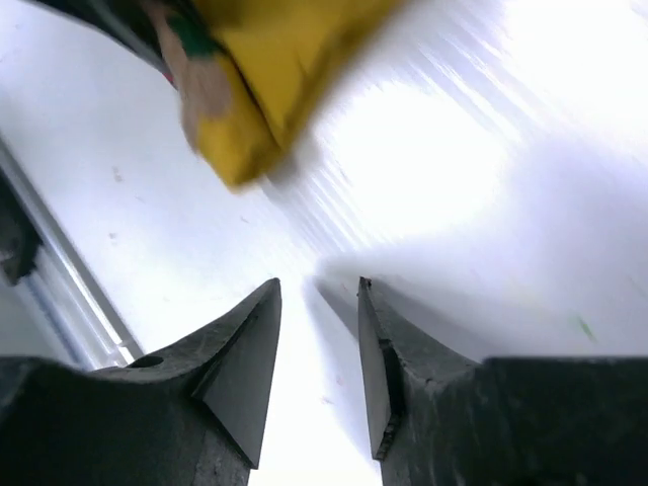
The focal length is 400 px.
- In terms of distance to the camera, which is greater: the spot at pixel (456,103) or the spot at pixel (323,442)?
= spot at pixel (323,442)
- For this image, determine the depth of the spot at pixel (502,310). Use metres.
= 0.125
- I want the depth gap: how far behind the spot at pixel (407,380) is the spot at pixel (306,375), in metres?
= 0.118
